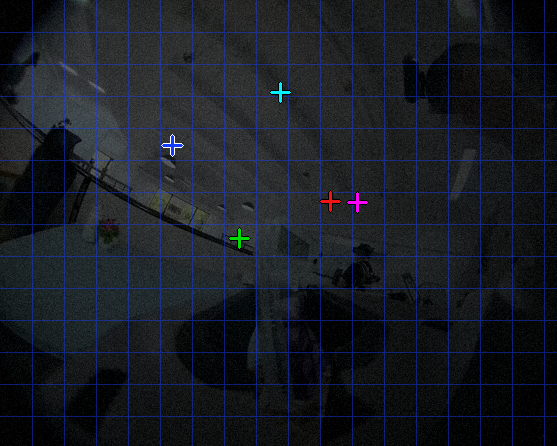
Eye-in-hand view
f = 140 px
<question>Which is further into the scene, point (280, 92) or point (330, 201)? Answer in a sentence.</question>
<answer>Point (330, 201) sits farther back.</answer>
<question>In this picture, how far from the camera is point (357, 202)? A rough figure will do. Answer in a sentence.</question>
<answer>It's about 12 ft away.</answer>
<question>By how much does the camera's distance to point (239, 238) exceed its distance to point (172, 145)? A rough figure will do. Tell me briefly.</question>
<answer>8 ft behind.</answer>
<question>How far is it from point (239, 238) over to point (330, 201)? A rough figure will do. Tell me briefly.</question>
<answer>Best guess: 15 ft.</answer>
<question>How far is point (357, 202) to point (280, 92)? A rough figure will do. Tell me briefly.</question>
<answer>Close to 11 ft.</answer>
